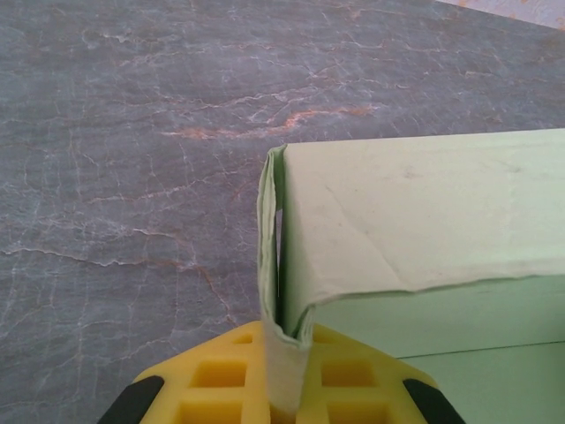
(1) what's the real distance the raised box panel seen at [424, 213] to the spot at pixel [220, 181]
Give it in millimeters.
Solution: Best guess: 177 mm.
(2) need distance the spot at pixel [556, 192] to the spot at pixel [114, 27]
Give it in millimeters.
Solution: About 342 mm apart.
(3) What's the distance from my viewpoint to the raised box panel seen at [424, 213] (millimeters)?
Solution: It's roughly 68 mm from the lens.
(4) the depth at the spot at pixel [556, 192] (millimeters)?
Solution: 73 mm, roughly.
